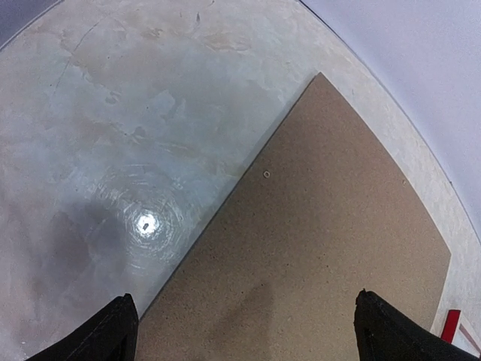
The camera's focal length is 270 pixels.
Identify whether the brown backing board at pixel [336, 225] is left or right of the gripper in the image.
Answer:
I'd say right.
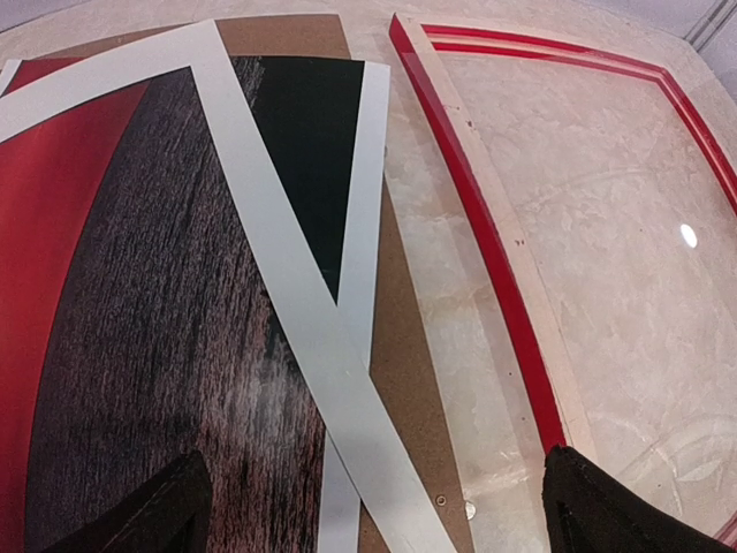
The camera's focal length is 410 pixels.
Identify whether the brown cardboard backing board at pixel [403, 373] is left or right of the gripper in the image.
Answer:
I'd say right.
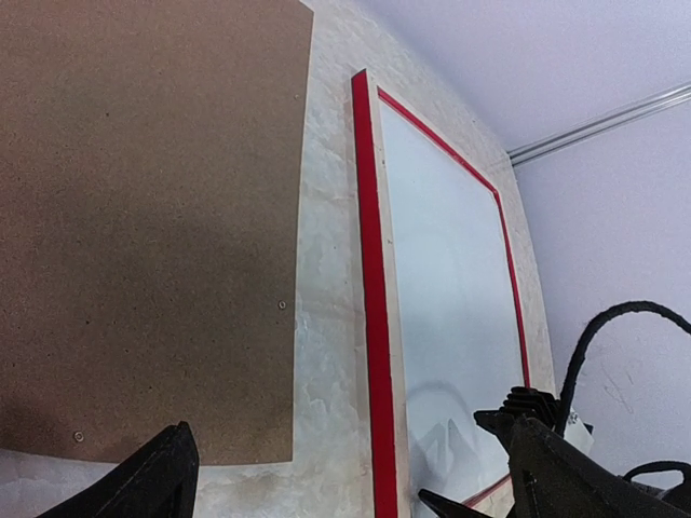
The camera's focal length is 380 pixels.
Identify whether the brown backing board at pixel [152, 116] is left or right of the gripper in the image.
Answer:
I'd say left.
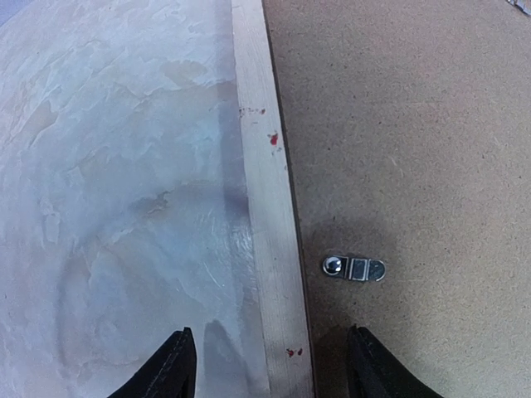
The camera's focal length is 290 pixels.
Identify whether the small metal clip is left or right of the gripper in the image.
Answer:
I'd say right.
